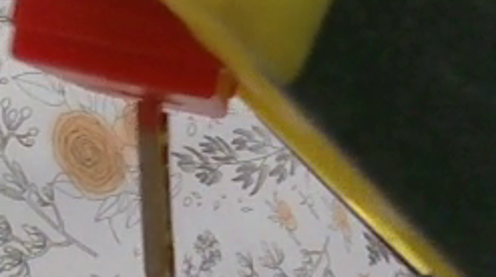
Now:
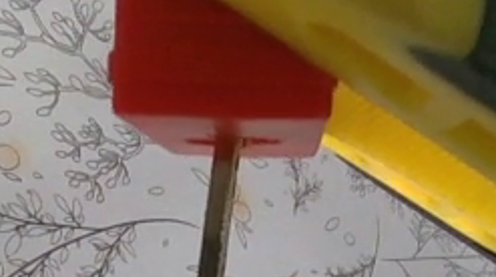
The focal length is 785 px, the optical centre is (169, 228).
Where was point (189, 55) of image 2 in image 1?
moved
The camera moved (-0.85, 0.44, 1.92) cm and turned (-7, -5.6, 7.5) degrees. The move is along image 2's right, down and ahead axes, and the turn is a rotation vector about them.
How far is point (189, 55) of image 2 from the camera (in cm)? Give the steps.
In image 1: it moved, so can't triangulate
Depth ~ 7.0 cm
